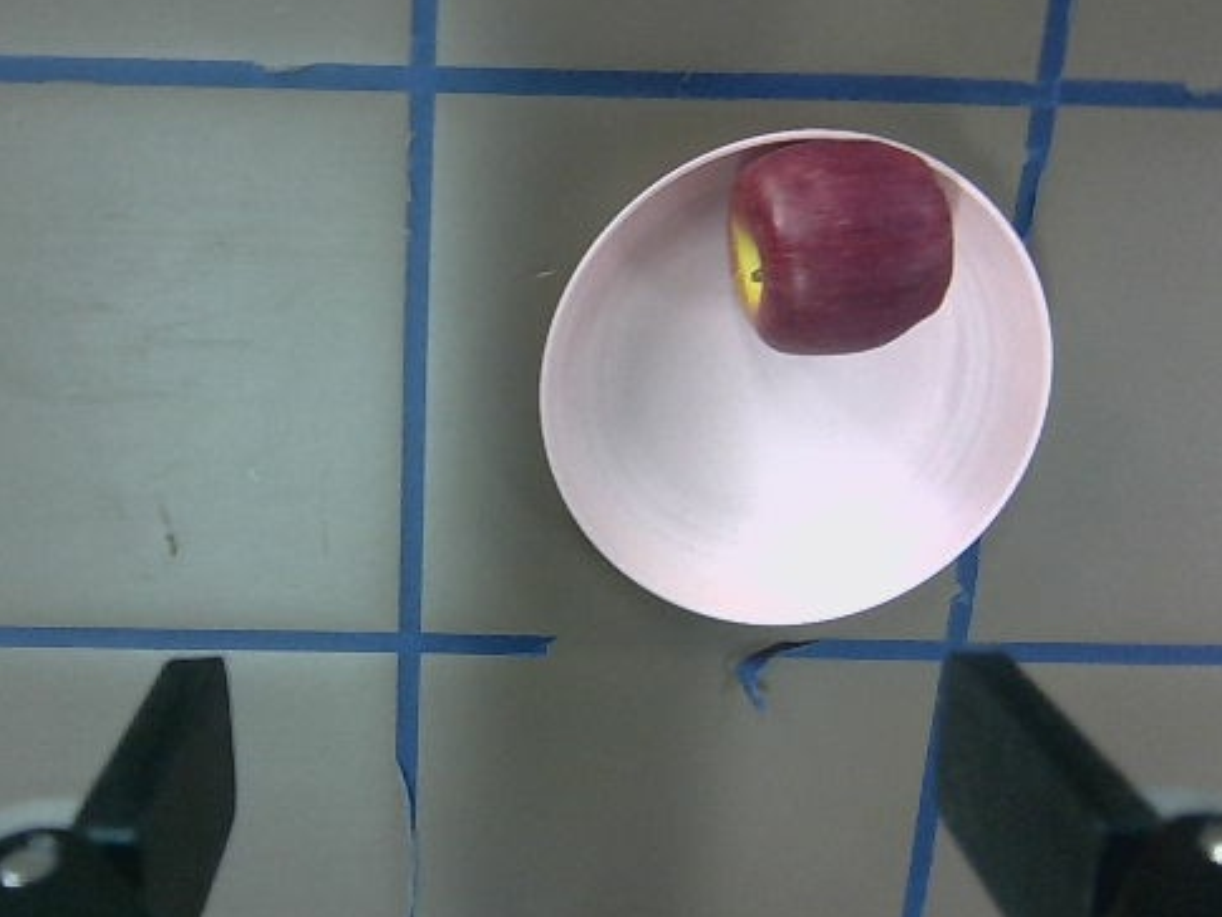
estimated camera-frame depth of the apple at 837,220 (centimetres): 38.8
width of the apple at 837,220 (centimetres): 7.4
